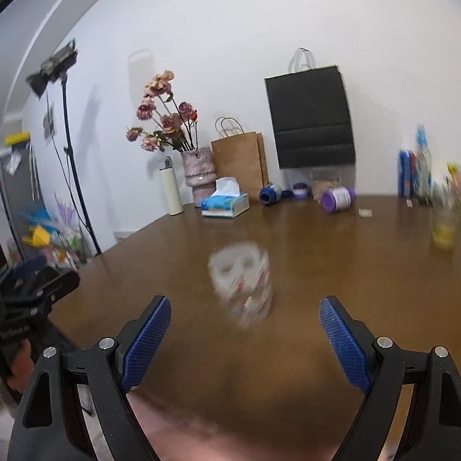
(1) So how far away from us is the blue tissue box @ (226, 204) in this picture?
Solution: 69.3 cm
(2) Planning a pinch grasp on the purple-lidded jar @ (337, 199): how wide is it?
Solution: 6.8 cm
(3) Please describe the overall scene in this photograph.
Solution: A gripper with blue-padded fingers is positioned over a brown table, with a blurred, patterned cup-like object ahead of it. Towards the back of the table are a vase of flowers, a tissue box, a pale flask, paper bags and various small items against a white wall. A black lamp or light stand rises on the left.
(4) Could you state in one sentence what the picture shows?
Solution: The picture shows the two fingers of a gripper facing a brown table that holds a blurred cup-like object, a flower vase, paper bags and assorted household items.
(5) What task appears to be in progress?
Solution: The gripper appears to be approaching or moving away from the cup-like object on the table.
